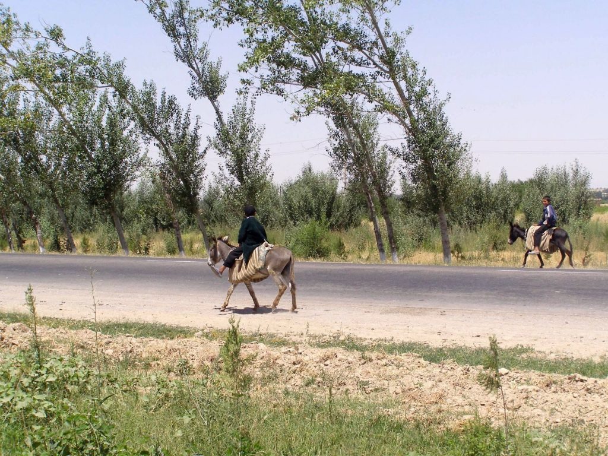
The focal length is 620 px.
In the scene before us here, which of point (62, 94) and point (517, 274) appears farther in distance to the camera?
point (62, 94)

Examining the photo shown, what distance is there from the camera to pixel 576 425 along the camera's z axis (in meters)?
5.66

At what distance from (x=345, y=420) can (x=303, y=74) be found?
20.8 meters

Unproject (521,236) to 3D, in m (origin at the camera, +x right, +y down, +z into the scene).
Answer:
(8.37, 0.33, 24.08)

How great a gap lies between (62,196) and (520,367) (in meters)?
35.3

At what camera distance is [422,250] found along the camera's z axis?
99.7ft

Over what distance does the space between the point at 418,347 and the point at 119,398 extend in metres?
4.58

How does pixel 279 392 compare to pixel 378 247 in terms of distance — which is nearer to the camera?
pixel 279 392

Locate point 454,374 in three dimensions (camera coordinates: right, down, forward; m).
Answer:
(1.78, 1.73, 7.37)

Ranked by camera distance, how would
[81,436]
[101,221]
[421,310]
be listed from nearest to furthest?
[81,436] → [421,310] → [101,221]

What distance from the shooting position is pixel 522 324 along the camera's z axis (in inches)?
439

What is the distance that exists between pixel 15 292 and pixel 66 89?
597 inches

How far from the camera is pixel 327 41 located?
971 inches

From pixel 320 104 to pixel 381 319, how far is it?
44.4 feet

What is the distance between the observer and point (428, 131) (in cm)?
2436

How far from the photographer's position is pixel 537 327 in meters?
10.9

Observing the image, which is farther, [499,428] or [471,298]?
[471,298]

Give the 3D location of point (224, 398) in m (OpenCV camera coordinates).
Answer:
(-0.80, 1.72, 6.29)

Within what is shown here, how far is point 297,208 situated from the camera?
133 ft

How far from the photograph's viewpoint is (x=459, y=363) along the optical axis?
805 centimetres

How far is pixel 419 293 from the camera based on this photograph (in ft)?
48.7

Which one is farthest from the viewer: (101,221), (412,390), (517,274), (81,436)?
(101,221)

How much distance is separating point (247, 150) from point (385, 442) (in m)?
23.3
